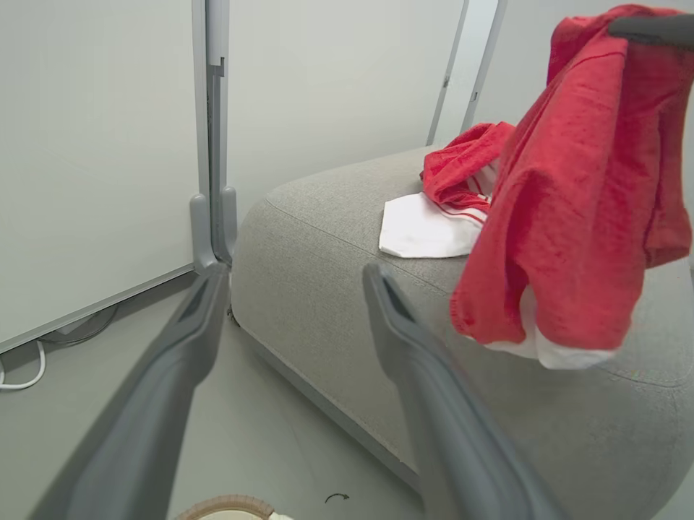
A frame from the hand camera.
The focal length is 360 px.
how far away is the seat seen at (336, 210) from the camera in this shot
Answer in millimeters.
461 millimeters
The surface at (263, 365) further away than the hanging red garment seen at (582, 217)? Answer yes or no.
yes
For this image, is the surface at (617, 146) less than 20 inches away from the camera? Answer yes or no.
yes
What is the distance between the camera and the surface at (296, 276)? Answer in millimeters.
453 millimeters
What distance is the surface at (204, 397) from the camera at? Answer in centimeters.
57.8 centimeters
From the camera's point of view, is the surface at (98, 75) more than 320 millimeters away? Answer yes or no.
yes
